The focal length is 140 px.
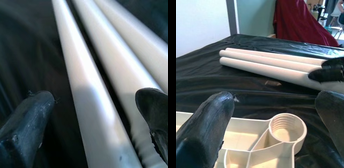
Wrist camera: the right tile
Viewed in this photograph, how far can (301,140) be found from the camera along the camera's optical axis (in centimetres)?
20.4

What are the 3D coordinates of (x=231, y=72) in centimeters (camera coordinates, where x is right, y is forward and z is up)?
(-7.9, 40.7, 3.2)

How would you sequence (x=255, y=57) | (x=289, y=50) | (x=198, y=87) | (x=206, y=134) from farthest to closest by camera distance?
1. (x=289, y=50)
2. (x=255, y=57)
3. (x=198, y=87)
4. (x=206, y=134)

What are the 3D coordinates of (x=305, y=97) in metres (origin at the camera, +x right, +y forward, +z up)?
(0.097, 0.297, -0.029)

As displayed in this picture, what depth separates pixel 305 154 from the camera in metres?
0.207

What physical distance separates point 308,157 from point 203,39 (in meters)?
0.618

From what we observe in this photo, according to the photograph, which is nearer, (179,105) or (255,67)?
(179,105)

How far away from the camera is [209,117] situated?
68 millimetres

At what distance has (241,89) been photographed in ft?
1.070

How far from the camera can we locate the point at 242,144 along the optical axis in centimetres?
20.9

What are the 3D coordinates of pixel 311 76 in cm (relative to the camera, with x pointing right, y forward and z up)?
(11.4, 30.6, 1.6)

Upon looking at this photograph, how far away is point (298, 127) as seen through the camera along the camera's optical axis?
0.765 feet

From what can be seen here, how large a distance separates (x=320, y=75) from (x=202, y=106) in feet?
0.889

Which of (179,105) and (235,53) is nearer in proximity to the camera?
(179,105)

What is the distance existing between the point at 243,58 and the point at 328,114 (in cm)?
39.2

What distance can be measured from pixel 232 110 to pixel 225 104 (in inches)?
0.53

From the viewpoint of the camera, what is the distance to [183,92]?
31.3cm

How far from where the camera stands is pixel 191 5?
0.557 meters

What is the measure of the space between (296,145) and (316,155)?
0.035 m

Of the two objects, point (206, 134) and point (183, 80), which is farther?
point (183, 80)

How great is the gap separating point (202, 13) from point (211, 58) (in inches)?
10.75

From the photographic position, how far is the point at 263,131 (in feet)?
0.728

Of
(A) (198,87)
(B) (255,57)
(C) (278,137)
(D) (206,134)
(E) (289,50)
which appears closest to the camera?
(D) (206,134)
